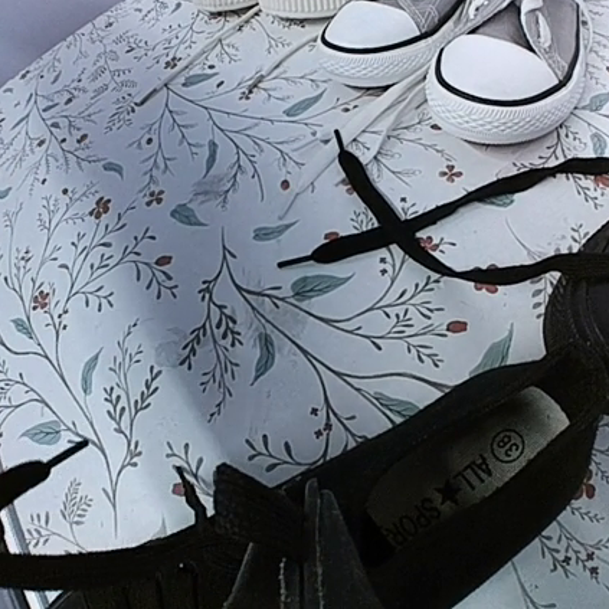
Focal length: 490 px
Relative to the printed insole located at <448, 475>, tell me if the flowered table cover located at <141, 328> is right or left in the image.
left

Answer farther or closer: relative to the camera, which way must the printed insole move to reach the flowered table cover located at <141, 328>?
farther

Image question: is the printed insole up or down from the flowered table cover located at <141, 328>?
down

